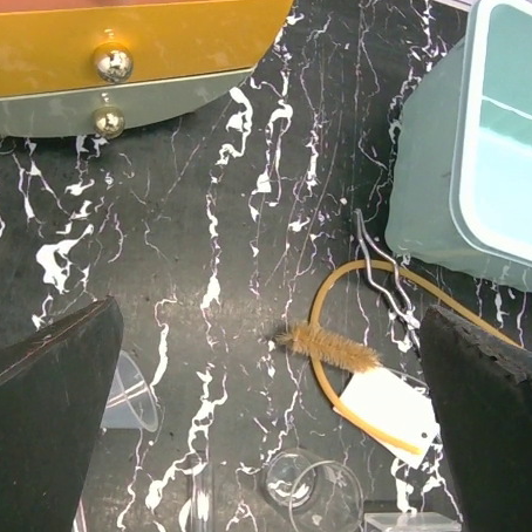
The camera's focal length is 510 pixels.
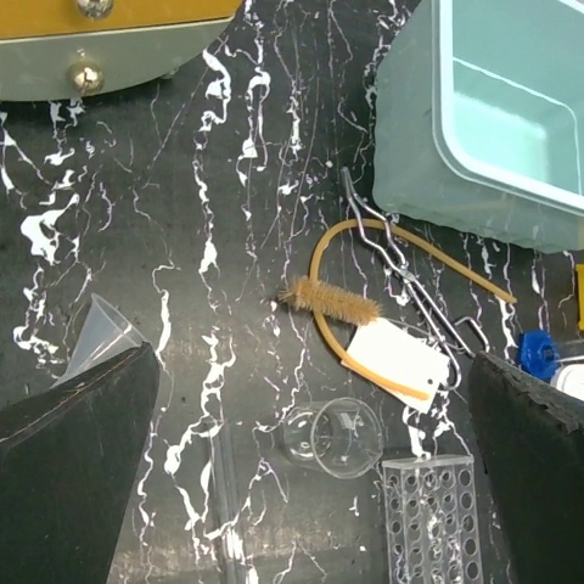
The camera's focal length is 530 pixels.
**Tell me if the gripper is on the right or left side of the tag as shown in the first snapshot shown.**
left

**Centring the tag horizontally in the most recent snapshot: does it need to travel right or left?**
left

